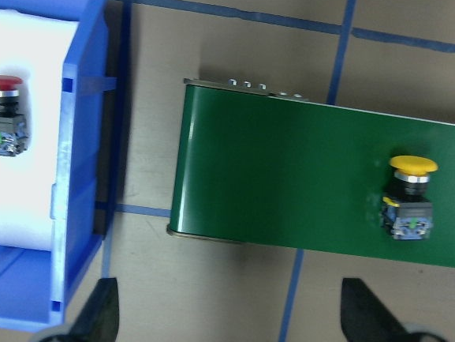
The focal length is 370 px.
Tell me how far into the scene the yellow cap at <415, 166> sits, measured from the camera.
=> I'd say 13.9 inches.
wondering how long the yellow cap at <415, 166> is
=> I make the yellow cap at <415, 166> about 1.7 inches.
